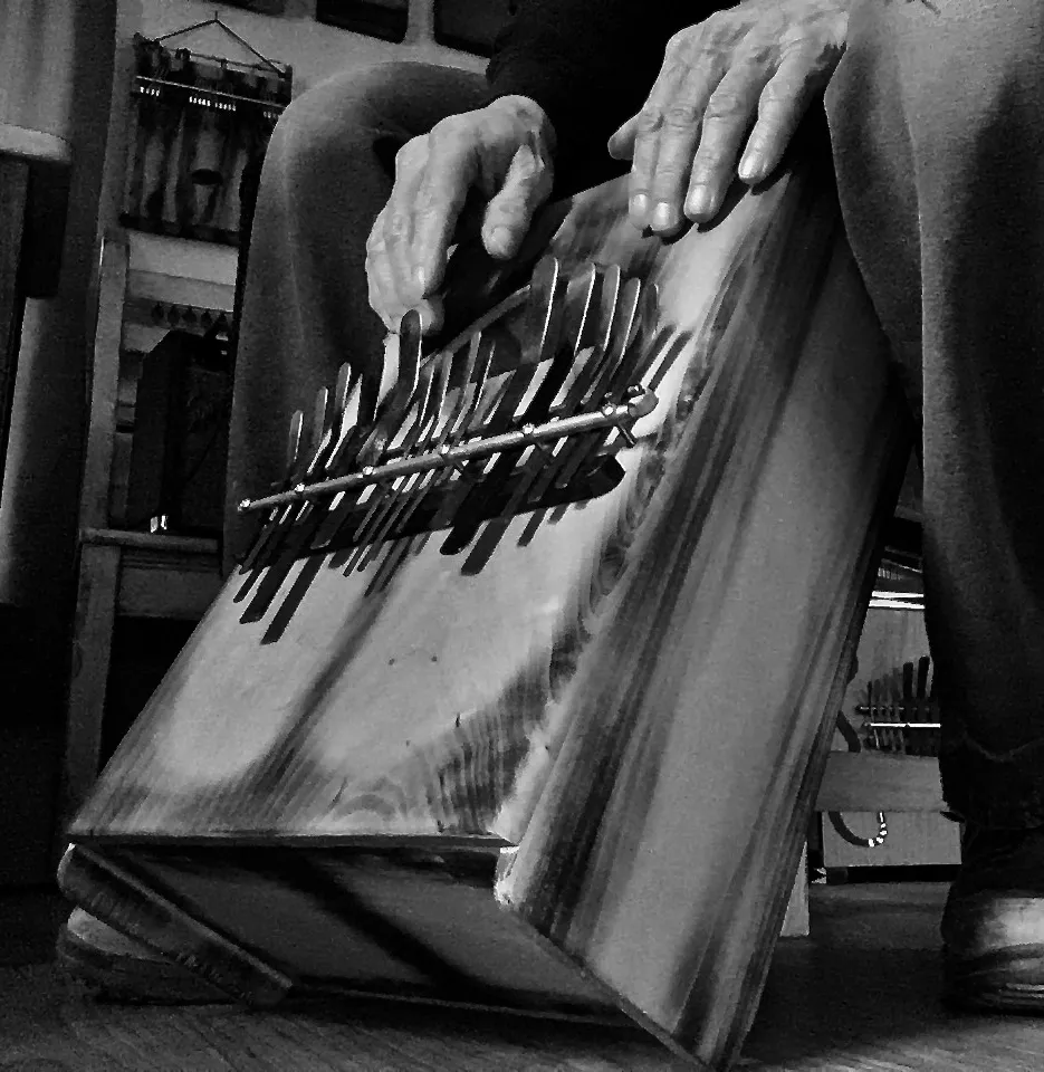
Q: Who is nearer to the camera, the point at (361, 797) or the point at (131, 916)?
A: the point at (361, 797)
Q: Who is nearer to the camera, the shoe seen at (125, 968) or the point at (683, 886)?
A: the point at (683, 886)
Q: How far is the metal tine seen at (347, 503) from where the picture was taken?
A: 1129mm
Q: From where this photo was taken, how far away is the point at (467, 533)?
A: 997mm
